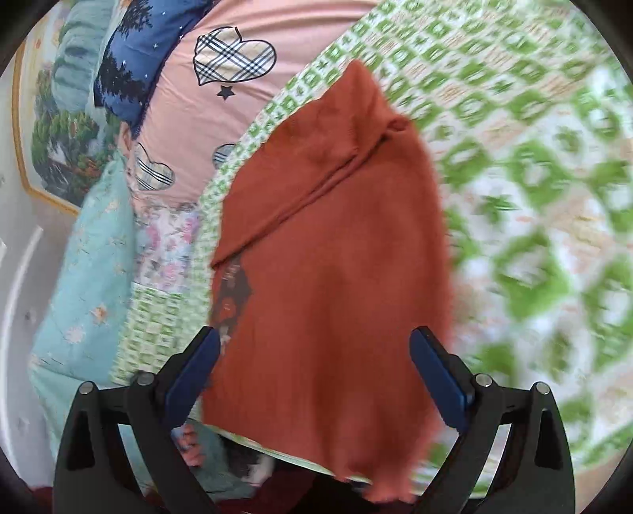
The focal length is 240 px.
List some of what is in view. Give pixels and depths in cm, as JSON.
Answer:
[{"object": "diagonal ridge", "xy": [317, 189], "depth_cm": 30.7}]

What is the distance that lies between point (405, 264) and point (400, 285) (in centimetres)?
1.5

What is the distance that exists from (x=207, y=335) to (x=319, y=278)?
0.151 meters

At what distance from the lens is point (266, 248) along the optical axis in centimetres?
36.3

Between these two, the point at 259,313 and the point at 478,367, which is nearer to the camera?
the point at 478,367

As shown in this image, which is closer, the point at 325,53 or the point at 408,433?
the point at 408,433

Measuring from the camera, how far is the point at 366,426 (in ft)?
0.446

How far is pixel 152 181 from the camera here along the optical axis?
68.2 centimetres

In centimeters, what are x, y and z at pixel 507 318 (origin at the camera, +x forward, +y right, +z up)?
(9.5, 10.1, -3.0)

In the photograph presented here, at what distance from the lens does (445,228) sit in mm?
142

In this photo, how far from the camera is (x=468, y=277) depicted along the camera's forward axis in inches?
4.78

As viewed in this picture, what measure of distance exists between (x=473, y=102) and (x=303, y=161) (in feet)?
0.888

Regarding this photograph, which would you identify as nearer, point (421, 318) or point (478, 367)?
point (478, 367)

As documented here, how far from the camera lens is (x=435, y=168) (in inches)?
6.54

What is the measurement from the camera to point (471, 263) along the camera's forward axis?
0.122 m

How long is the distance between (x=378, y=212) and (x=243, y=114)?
1.738 feet

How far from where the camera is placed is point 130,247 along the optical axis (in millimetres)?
698

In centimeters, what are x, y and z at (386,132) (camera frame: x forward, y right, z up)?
(21.9, 7.5, 13.3)
